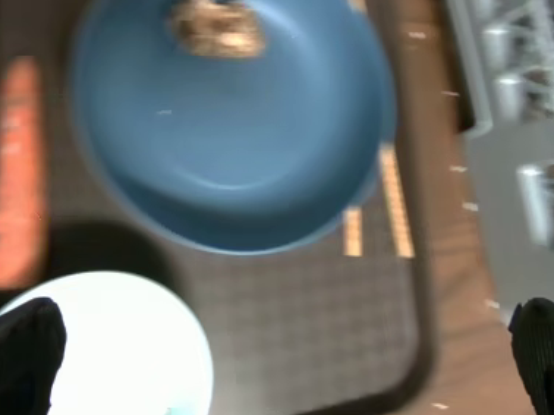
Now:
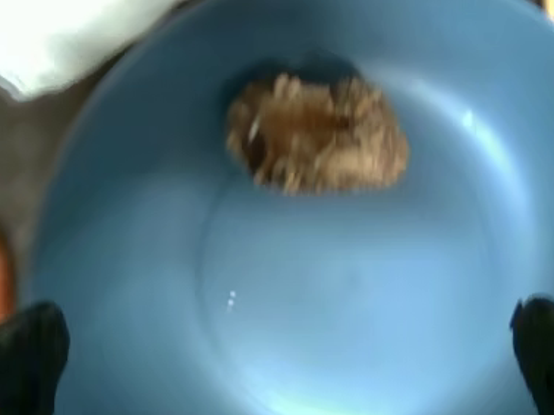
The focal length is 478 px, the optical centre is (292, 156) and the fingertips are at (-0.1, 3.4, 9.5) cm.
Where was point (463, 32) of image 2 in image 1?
out of view
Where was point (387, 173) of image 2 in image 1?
[253, 47]
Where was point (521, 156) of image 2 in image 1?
[319, 50]
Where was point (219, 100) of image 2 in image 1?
[164, 3]
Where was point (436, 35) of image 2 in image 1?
out of view
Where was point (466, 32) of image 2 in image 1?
out of view
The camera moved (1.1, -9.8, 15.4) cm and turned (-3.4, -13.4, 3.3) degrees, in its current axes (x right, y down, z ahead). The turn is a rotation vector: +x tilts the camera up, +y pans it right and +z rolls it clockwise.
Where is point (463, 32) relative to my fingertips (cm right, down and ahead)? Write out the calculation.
Match in image 1: out of view, so can't triangulate
Depth by eye ≈ 16.2 cm
Right of the camera = (x − centre x) × depth / focal length = (463 − 292) × 16.2 / 478 = 5.8 cm
Down from the camera = (y − centre y) × depth / focal length = (32 − 156) × 16.2 / 478 = -4.2 cm
Offset = (right, down, depth) − fingertips = (5.8, -4.2, 16.2) − (-0.1, 3.4, 9.5) = (5.9, -7.6, 6.7) cm
Is that point where the fingertips would close? no
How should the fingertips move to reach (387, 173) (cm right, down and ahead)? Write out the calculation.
Match in image 1: (253, 47)
Lens distortion: small
Corrected for the turn = (253, 47) rotated by (3.4, 13.4, -3.3) degrees = (358, 15)
Parallax in y = 15 − 173 = -158 px
Pixels from centre = 15 − 156 = -141 px
Depth = (focal length × move down − pixels from centre × move ahead) / parallax = (478 × (-9.8) − (-141) × 15.4) / (-158) = (-4684.4 − (-2171.4)) / (-158) = -2513 / (-158) = 15.9 cm
Right of the camera = (x − centre x) × depth / focal length = (387 − 292) × 15.9 / 478 = 3.2 cm
Down from the camera = (y − centre y) × depth / focal length = (173 − 156) × 15.9 / 478 = 0.6 cm
Offset = (right, down, depth) − fingertips = (3.2, 0.6, 15.9) − (-0.1, 3.4, 9.5) = (3.3, -2.8, 6.4) cm
Is that point where the fingertips would close? no
